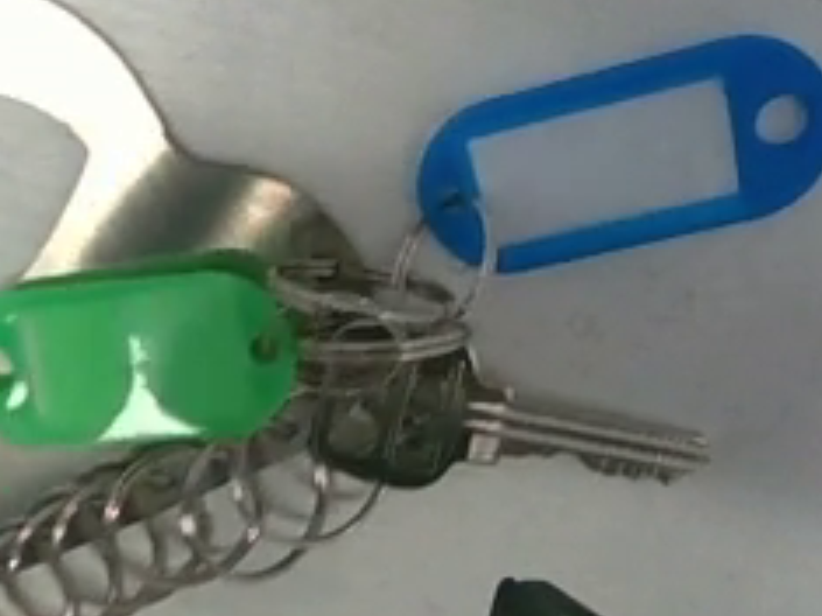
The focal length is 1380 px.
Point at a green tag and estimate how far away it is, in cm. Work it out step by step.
Pixel: (127, 358)
Edges: (117, 269), (133, 446)
Apparent size = sqrt((133 - 117)^2 + (446 - 269)^2) = 178 px
Real size ≈ 2.4 cm
Depth = focal length * real size / apparent size = 1380 * 2.4 / 178 = 18.6 cm
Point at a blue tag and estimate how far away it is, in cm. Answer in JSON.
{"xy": [634, 148], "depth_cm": 16.3}
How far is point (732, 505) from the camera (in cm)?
18.5
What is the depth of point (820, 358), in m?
0.172
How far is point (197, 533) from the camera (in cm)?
20.2
